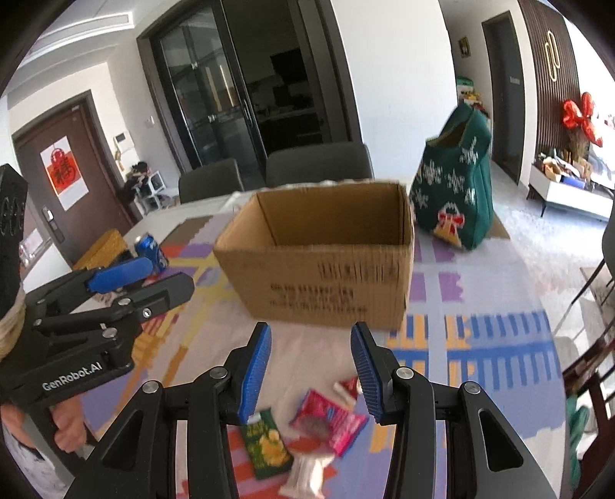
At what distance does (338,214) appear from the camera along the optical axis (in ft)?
1.17

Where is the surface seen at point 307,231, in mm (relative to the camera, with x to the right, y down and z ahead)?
(-6, -56, 396)

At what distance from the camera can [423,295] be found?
33.3 centimetres

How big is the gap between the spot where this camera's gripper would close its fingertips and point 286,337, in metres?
0.22

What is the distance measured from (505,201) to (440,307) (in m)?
2.24

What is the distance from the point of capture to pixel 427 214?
0.39 meters

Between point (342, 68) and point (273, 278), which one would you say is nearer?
point (273, 278)

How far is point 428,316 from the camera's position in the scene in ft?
1.00

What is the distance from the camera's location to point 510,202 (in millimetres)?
1619

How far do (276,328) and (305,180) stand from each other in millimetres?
564

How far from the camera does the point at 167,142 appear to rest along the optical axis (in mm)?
1585

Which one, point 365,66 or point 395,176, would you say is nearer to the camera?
point 365,66

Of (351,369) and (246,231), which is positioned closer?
(351,369)

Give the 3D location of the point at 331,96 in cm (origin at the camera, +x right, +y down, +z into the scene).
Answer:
(13.0, -109.5, 125.5)

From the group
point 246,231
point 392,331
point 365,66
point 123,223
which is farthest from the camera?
point 123,223

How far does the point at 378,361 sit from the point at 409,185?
644mm

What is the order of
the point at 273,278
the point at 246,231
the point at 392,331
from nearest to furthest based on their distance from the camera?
the point at 273,278
the point at 392,331
the point at 246,231

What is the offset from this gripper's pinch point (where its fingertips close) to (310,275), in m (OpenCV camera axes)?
(-0.001, -0.025, 0.125)

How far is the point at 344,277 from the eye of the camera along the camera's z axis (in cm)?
24.2

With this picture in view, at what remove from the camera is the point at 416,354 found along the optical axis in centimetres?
26.8

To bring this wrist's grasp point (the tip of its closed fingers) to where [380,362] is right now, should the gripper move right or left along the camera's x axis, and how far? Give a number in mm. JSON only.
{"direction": "right", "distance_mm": 25}

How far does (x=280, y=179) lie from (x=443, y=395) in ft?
2.67

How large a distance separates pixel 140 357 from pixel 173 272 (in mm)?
249

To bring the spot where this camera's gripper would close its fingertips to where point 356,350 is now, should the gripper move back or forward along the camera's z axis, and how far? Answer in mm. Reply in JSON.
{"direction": "back", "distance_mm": 26}

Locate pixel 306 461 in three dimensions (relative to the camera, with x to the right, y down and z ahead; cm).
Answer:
(-0.4, 20.0, 17.8)

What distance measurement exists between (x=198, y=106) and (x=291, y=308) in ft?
6.33

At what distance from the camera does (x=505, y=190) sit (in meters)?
1.78
